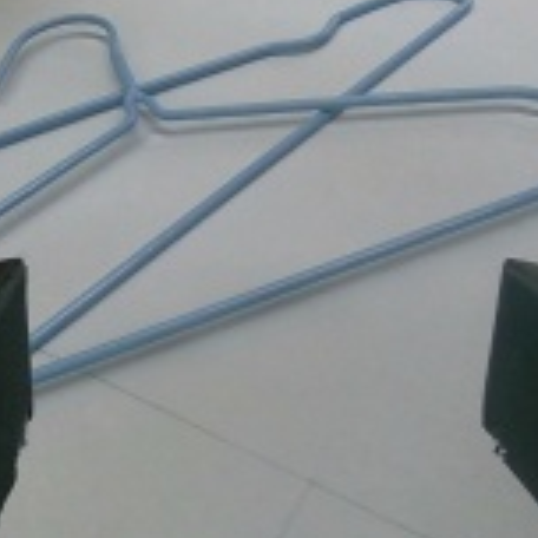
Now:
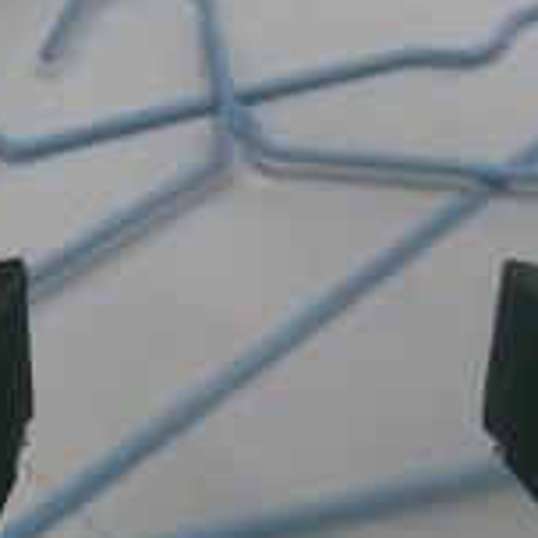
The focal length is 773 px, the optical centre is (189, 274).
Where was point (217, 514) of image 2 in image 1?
[145, 332]
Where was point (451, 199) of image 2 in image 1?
[299, 127]
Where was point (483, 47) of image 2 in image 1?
[315, 36]
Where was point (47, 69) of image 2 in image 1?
out of view
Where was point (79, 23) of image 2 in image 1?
[17, 66]
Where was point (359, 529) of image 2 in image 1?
[249, 323]
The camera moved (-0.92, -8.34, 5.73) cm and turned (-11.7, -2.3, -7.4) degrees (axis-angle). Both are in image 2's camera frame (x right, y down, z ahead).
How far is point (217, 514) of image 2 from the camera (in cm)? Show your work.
Same point in image 1: (145, 332)
Lens distortion: small
Corrected for the turn = (145, 332) rotated by (11.7, 2.3, 7.4) degrees = (179, 170)
Shift in y = 170 - 514 = -344 px
Pixels from centre = 170 - 274 = -104 px
Depth = (focal length * move down - pixels from centre * move ahead) / shift = (773 * (-8.34) - (-104) * 5.73) / (-344) = (-6446.82 - (-595.92)) / (-344) = -5850.9 / (-344) = 17.0 cm
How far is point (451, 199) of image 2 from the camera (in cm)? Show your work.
Same point in image 1: (299, 127)
Lens distortion: small
Corrected for the turn = (299, 127) rotated by (11.7, 2.3, 7.4) degrees = (369, -28)
Shift in y = -28 - 199 = -227 px
Pixels from centre = -28 - 274 = -302 px
Depth = (focal length * move down - pixels from centre * move ahead) / shift = (773 * (-8.34) - (-302) * 5.73) / (-227) = (-6446.82 - (-1730.46)) / (-227) = -4716.36 / (-227) = 20.8 cm
